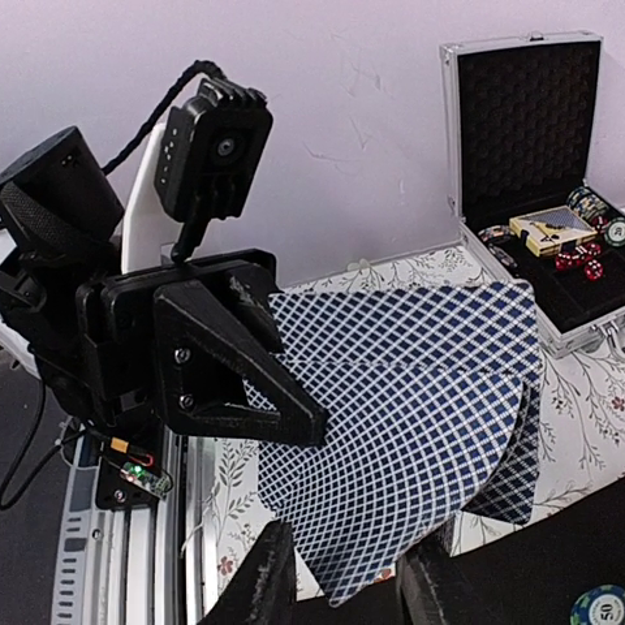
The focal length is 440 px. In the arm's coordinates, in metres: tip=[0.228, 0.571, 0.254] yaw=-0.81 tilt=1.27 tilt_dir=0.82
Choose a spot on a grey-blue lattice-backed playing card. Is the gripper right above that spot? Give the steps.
Grey-blue lattice-backed playing card: at (465, 328)
Spot straight below the gripper: below the picture
Offset right in the picture ≈ 0.033 m
Offset up in the picture ≈ 0.036 m
Picture right, in the arm's axes = (cos(yaw), sin(yaw)) = (cos(-0.81), sin(-0.81)) = (0.689, -0.724)
Picture up, in the arm's axes = (-sin(yaw), cos(yaw)) = (0.724, 0.689)
Move = offset right × picture right + offset up × picture up = 0.033 × (0.689, -0.724) + 0.036 × (0.724, 0.689) = (0.049, 0.001) m
Target = tip + move = (0.228, 0.571) + (0.049, 0.001) = (0.277, 0.572) m
Distance to move = √(0.049² + 0.001²) = 0.049 m
Lined up (within 0.02 m)? 0.049 ≥ 0.02, so no
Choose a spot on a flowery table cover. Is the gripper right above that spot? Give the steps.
Flowery table cover: at (611, 416)
Spot straight below the gripper: below the picture
Offset right in the picture ≈ 0.196 m
Offset up in the picture ≈ 0.143 m
Picture right, in the arm's axes = (cos(yaw), sin(yaw)) = (cos(-0.81), sin(-0.81)) = (0.689, -0.724)
Picture up, in the arm's axes = (-sin(yaw), cos(yaw)) = (0.724, 0.689)
Move = offset right × picture right + offset up × picture up = 0.196 × (0.689, -0.724) + 0.143 × (0.724, 0.689) = (0.239, -0.043) m
Target = tip + move = (0.228, 0.571) + (0.239, -0.043) = (0.467, 0.528) m
Distance to move = √(0.239² + (-0.043)²) = 0.243 m
Lined up (within 0.02 m)? 0.243 ≥ 0.02, so no
